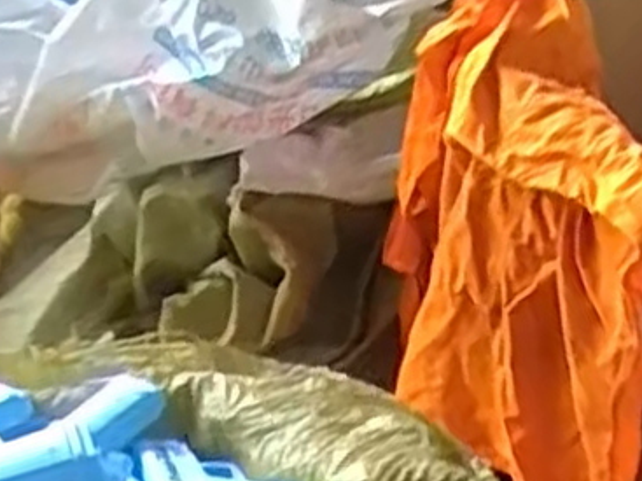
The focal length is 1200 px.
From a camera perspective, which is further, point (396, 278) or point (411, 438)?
point (396, 278)

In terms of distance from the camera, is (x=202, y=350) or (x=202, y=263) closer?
(x=202, y=350)

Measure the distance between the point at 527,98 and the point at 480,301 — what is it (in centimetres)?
18.2

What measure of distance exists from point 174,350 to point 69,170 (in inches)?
23.01

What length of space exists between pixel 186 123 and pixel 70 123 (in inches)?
6.93

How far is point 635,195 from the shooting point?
2.773ft

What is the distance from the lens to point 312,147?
131.1cm

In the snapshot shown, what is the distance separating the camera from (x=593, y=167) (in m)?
0.892

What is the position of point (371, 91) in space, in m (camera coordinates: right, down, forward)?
(0.055, -0.160, 1.293)

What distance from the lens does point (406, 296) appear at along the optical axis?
121.3cm

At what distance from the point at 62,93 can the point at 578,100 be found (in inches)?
22.95

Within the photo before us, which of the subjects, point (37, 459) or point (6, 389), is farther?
point (6, 389)

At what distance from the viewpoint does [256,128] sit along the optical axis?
124.4 cm

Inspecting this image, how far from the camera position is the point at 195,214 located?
4.063 ft

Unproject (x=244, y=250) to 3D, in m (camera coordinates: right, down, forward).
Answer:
(-0.078, 0.011, 1.211)

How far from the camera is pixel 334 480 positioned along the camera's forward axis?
2.254 ft

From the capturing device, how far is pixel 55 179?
1382 mm

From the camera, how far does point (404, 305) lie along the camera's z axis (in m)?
1.212

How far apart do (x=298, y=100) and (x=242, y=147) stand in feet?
0.282

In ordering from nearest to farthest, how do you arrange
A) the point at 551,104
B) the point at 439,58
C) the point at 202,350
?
the point at 202,350 → the point at 551,104 → the point at 439,58

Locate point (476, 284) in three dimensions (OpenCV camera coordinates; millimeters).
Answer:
(133, 37, 1027)

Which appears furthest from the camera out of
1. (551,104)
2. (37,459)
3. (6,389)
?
(551,104)

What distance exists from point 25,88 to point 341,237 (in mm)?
397
